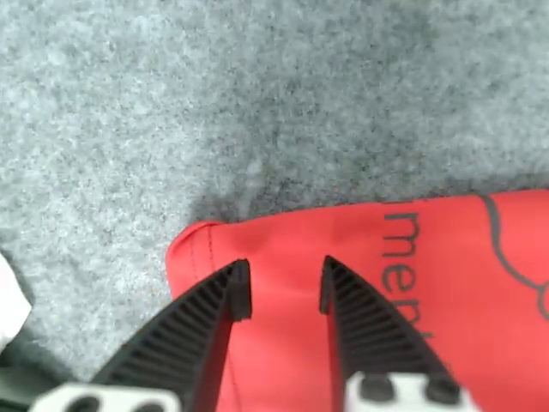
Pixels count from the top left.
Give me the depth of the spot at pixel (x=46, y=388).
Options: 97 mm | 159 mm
159 mm
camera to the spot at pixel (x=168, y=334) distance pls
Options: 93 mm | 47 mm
93 mm
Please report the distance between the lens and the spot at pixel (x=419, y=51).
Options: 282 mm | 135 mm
135 mm
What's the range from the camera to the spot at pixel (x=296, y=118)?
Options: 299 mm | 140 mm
140 mm
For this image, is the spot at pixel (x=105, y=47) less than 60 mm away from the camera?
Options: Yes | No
No
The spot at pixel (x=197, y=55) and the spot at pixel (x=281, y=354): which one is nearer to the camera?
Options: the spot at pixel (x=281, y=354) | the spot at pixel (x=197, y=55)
the spot at pixel (x=197, y=55)
